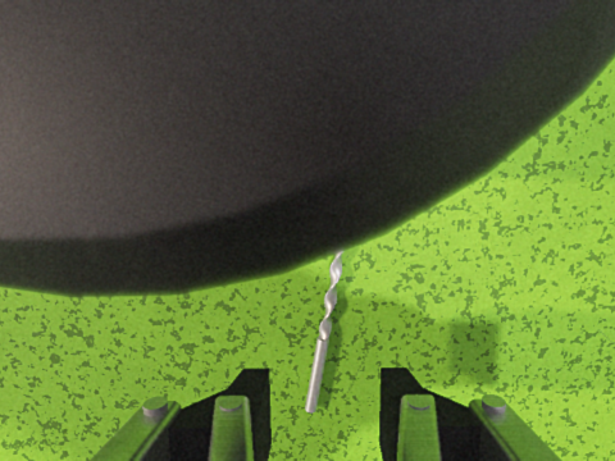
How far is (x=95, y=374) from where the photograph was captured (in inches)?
6.24

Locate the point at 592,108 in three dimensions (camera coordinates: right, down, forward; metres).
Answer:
(0.089, -0.038, 0.128)

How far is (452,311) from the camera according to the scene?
0.472 feet

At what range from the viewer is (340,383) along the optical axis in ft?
0.499

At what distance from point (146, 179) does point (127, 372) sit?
0.525 ft

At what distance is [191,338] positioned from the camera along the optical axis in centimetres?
15.3

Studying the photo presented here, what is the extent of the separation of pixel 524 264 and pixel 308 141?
14.3 cm

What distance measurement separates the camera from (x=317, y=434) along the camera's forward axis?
157 mm

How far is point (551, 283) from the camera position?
5.49 inches

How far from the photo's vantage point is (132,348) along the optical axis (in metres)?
0.155

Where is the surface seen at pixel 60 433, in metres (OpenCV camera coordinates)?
(-0.092, 0.076, 0.164)

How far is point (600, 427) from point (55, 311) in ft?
0.649

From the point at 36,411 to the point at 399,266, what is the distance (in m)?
0.143

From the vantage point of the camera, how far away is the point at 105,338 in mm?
155

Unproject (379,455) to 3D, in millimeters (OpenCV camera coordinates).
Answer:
(27, 83, 156)

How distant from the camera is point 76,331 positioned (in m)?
0.156
